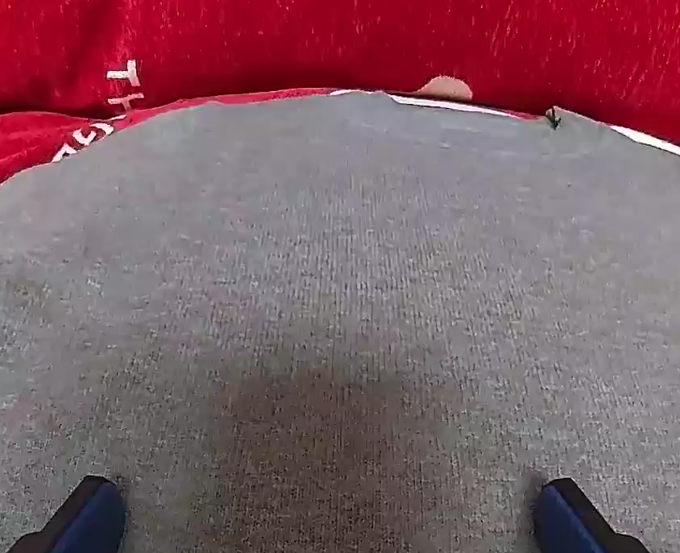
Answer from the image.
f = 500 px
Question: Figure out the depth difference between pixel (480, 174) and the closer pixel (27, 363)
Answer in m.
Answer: 0.102 m.

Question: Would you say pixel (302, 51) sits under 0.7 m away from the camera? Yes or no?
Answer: Yes.

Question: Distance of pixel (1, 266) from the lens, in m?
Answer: 0.167 m.

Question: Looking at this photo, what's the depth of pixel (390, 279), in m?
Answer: 0.166 m.

